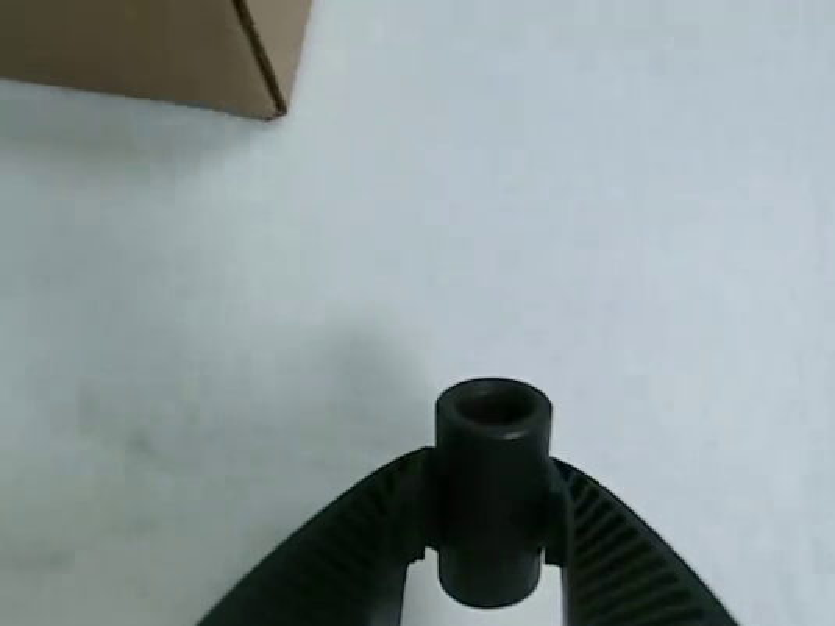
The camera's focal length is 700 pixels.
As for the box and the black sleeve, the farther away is the box.
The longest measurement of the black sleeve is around 4.3 centimetres.
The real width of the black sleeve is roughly 2.2 centimetres.
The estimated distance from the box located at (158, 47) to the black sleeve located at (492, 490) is 13.7 centimetres.
